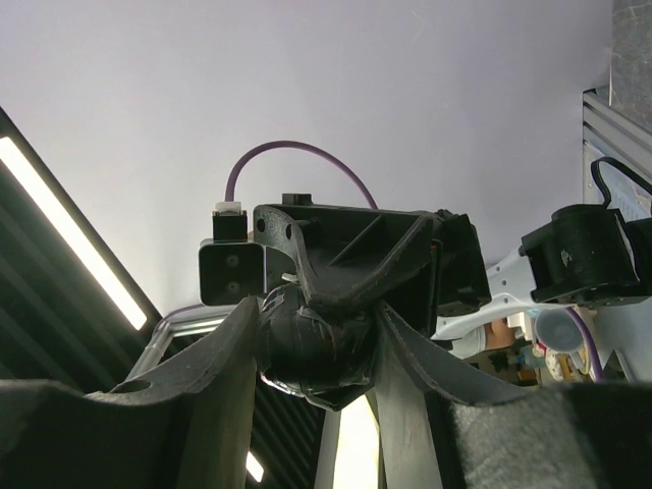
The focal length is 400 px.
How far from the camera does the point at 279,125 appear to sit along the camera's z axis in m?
0.65

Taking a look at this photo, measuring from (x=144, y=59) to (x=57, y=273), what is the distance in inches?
63.88

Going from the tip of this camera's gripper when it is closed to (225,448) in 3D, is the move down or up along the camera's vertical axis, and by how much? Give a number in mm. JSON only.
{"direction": "down", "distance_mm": 19}

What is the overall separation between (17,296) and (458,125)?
186.9 cm

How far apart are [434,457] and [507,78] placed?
63.2 centimetres

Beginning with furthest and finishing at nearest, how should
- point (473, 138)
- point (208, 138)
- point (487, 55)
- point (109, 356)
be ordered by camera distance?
point (109, 356)
point (208, 138)
point (473, 138)
point (487, 55)

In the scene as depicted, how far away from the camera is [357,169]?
0.68 m

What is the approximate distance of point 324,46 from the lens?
1.889 ft

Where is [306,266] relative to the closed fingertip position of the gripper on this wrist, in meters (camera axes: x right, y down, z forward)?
(-0.005, -0.013, 0.005)

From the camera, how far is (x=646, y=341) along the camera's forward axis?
536mm

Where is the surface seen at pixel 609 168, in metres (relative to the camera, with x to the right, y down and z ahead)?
(0.380, -0.102, 0.524)

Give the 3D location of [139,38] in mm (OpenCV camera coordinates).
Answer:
(-277, -310, 589)

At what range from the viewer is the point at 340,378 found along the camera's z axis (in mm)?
121

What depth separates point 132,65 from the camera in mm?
614

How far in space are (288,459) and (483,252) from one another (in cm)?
330.6

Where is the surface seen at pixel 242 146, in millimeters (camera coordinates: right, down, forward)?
(-138, -168, 676)

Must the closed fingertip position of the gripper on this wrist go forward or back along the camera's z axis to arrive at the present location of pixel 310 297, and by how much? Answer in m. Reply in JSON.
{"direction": "back", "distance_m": 0.023}

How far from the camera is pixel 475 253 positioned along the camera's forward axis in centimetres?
33.0

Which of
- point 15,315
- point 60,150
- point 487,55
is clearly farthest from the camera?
point 15,315

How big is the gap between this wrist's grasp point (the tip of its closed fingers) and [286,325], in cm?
2.7

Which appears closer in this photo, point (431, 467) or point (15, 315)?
point (431, 467)

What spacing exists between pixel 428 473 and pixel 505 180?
2.222 feet

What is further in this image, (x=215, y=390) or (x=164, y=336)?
(x=164, y=336)

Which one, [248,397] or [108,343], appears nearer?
[248,397]

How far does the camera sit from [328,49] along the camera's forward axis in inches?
22.76

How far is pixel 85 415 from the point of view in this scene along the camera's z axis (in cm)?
3.8

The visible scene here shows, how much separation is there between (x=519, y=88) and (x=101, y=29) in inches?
24.56
